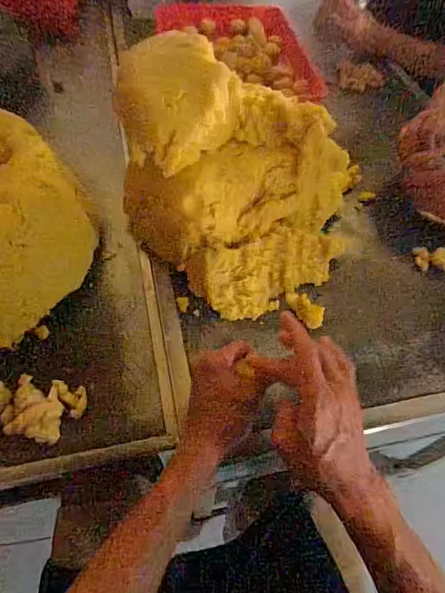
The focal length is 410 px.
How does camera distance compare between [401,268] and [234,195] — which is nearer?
[234,195]

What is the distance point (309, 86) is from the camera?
2.602ft

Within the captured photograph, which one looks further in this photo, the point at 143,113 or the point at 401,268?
the point at 401,268

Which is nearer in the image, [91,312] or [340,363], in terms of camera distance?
[340,363]

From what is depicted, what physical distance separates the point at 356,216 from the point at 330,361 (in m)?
0.343

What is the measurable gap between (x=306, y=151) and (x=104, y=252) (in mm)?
305

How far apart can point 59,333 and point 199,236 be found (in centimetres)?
20.8

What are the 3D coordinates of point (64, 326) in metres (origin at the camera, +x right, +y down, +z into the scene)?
(-0.193, 0.037, 0.508)

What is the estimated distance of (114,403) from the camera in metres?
0.464

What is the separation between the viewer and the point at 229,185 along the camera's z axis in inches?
19.97

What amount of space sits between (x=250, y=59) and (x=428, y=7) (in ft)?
1.496

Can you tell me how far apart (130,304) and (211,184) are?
0.185 m

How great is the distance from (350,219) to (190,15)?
679 millimetres

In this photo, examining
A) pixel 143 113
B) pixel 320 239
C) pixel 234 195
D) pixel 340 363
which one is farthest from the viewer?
pixel 320 239

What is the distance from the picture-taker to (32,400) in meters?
0.451

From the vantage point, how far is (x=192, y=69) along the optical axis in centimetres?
45.7

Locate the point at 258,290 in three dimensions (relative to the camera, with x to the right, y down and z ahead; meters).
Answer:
(0.046, -0.008, 0.536)

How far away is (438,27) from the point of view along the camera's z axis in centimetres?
93.9

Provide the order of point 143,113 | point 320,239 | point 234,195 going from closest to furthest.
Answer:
point 143,113 < point 234,195 < point 320,239

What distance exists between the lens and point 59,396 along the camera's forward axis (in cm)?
45.9

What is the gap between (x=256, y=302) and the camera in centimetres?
53.3

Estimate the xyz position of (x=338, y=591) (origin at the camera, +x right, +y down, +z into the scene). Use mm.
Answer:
(102, 258, 362)

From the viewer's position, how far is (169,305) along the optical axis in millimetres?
534
